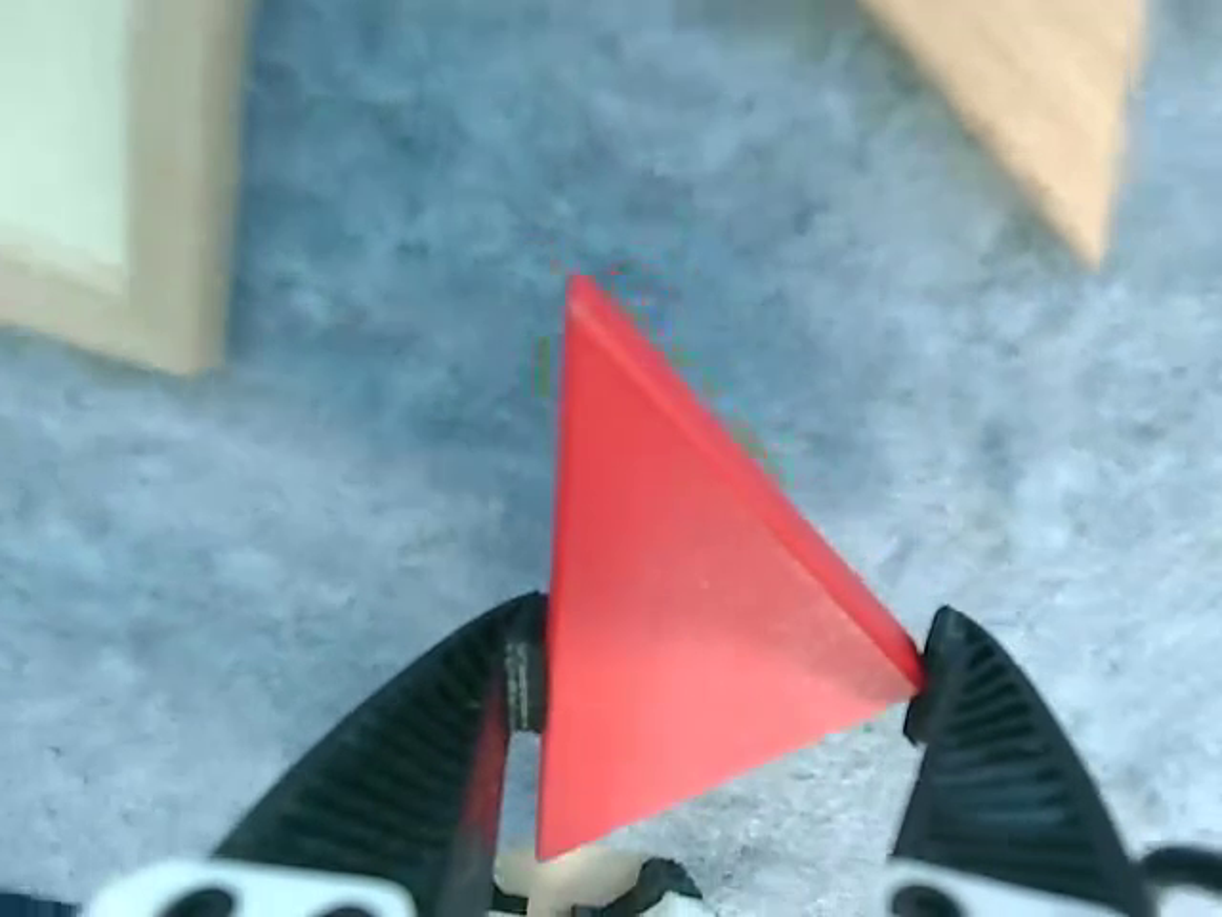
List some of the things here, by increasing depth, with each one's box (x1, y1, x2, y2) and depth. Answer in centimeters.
wooden block: [861, 0, 1146, 266]; 9.6 cm
wooden block: [0, 0, 250, 373]; 10.9 cm
wooden frame: [0, 0, 250, 373]; 11.4 cm

